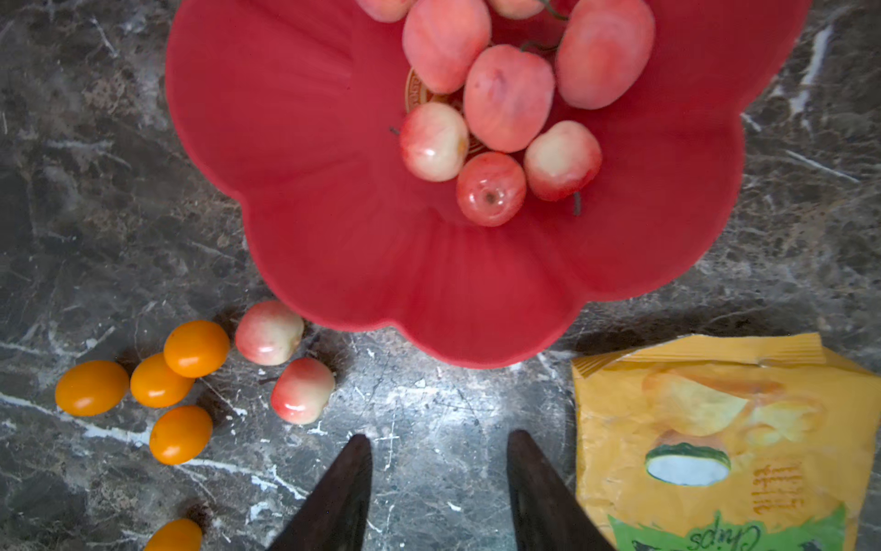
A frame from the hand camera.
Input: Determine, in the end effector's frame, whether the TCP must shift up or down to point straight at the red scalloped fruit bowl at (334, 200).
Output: Up.
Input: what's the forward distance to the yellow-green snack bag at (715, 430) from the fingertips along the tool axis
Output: 5.1 cm.
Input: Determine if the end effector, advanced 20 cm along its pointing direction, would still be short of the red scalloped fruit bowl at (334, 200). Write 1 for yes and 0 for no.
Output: 0
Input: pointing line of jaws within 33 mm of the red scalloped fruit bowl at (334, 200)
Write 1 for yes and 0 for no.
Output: 0
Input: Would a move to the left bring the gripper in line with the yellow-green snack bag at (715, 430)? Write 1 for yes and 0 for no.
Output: 0
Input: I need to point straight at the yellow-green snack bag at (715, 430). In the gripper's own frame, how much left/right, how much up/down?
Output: 14.6 cm to the right; 5.4 cm down.
